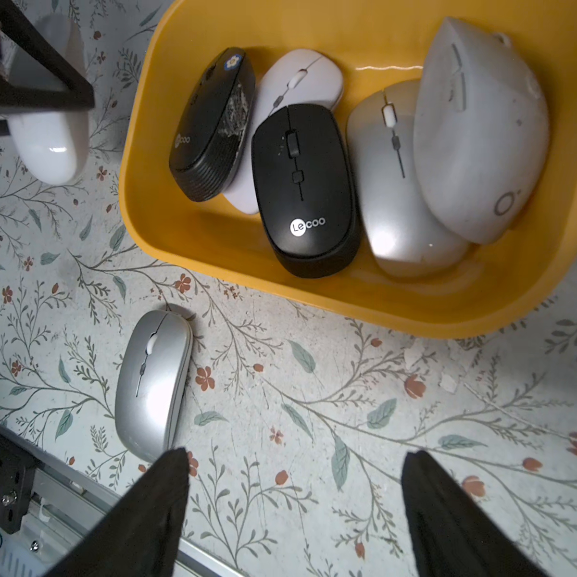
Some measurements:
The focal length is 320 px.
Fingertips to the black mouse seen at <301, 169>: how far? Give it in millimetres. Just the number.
147
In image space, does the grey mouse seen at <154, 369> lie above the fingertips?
yes
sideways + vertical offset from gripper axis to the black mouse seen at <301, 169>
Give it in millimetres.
left 1, up 58
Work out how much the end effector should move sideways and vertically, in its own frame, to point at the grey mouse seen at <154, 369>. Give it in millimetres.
left 113, down 79
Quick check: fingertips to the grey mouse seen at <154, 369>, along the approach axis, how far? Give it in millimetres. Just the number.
131
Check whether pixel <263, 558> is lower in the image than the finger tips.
yes
